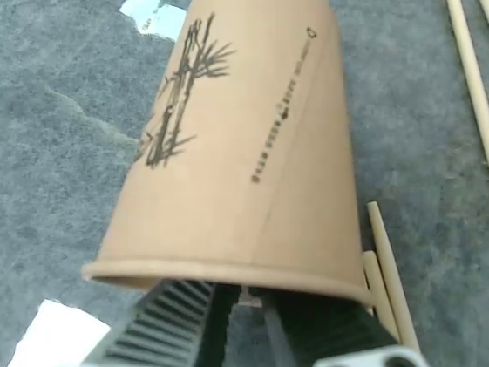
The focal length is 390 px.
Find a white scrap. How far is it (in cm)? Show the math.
Position in the image: (154, 10)
Edge pixels: (139, 32), (164, 4)
Span in pixels = sqrt((164 - 139)^2 + (32 - 4)^2) = 38 px
True span: about 1.8 cm
Depth = focal length * true span / span in pixels = 390 * 1.8 / 38 = 18.5 cm
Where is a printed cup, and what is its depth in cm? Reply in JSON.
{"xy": [246, 136], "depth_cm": 8.5}
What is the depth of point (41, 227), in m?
0.158
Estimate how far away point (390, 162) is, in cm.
15.7
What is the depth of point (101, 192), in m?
0.163
